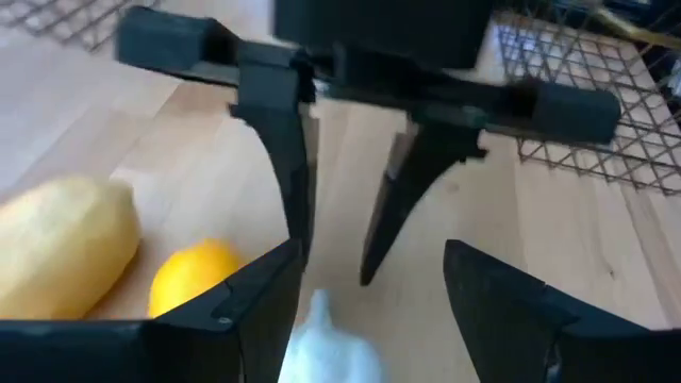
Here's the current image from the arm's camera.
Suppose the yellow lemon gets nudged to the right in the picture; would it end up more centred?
yes

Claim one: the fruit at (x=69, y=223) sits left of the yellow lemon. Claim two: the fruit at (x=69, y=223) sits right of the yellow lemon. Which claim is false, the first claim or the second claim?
the second claim

